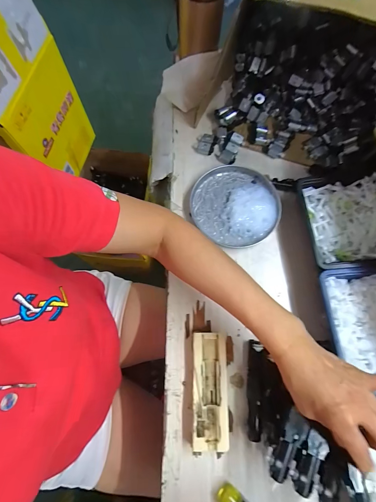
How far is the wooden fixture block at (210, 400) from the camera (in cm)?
35.5
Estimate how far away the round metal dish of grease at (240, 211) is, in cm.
43.8
